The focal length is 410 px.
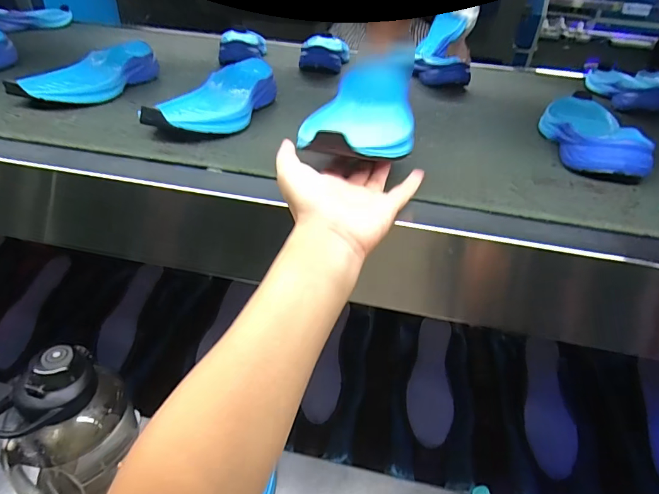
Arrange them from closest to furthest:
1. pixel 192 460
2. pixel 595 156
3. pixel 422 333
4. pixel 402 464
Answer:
pixel 192 460, pixel 595 156, pixel 402 464, pixel 422 333

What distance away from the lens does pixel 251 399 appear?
0.227m

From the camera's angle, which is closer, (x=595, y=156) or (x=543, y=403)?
(x=595, y=156)

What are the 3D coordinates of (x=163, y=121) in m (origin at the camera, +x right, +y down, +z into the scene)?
(-0.172, -0.130, 0.421)

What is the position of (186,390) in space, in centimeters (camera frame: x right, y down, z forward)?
(-8.0, 8.1, 22.9)

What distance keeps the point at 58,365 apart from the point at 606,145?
24.50 inches

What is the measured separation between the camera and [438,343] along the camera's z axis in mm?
744

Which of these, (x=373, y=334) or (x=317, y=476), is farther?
(x=373, y=334)

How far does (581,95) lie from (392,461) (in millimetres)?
626

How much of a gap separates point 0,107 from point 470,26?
1.074 m

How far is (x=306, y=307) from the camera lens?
9.93 inches

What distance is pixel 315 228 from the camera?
26.8cm

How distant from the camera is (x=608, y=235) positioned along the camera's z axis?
1.185 feet

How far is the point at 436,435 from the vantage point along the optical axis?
2.165ft

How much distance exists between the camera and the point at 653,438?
671mm

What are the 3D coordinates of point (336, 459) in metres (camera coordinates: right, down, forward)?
(0.010, 0.321, 0.621)

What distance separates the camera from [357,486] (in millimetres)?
553

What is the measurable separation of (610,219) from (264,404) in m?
0.347

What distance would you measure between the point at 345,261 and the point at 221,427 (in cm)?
12.1

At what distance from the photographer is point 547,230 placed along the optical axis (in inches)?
13.90

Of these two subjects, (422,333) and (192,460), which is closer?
(192,460)

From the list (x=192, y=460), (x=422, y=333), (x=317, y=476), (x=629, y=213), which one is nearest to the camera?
(x=192, y=460)

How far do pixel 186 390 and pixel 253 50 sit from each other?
701 millimetres
